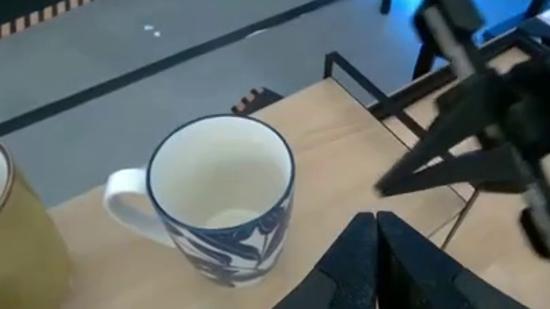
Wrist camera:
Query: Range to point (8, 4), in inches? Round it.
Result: 87 in
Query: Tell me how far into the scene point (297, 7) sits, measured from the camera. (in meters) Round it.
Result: 2.27 m
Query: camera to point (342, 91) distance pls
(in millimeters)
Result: 458 mm
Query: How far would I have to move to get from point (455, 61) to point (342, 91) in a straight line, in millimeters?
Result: 199 mm
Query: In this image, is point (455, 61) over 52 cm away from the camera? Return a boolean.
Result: False
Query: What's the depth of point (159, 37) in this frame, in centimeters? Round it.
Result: 210 cm
